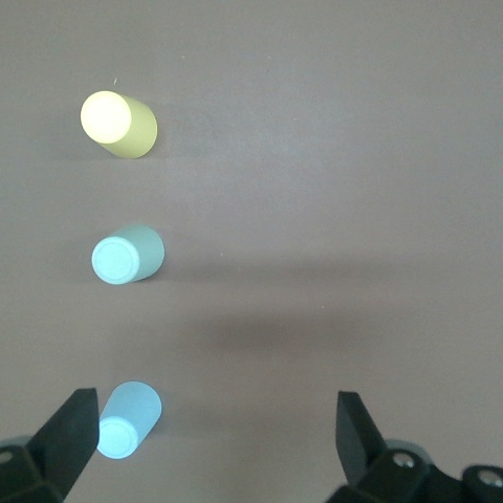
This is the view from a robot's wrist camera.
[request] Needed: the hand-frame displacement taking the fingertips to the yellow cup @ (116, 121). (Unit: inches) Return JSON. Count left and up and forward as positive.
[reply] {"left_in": 5.1, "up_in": 6.7, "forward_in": 11.8}
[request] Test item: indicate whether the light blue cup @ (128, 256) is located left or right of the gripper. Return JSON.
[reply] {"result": "left"}
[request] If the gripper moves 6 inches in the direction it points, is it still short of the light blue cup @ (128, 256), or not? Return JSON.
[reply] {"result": true}
